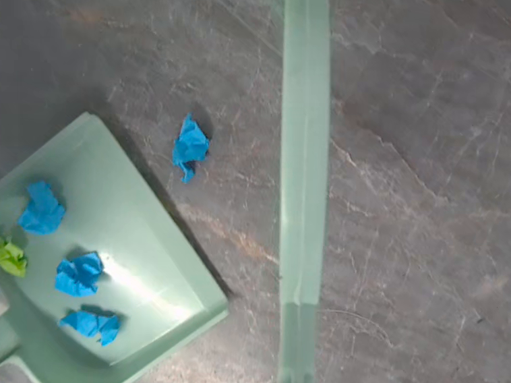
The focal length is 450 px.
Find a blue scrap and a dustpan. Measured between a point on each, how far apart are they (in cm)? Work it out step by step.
Blue scrap: at (41, 218), depth ≈ 29.3 cm
Dustpan: at (158, 288), depth ≈ 31.2 cm
Difference in the image plane ≈ 8.3 cm
Depth difference = 31.2 - 29.3 = 1.9 cm
Total distance = √(difference in the image plane² + depth difference²) = √(8.3² + 1.9²) = 8.5 cm
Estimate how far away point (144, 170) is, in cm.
29.7
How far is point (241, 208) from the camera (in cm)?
30.1
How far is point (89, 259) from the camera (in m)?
0.307
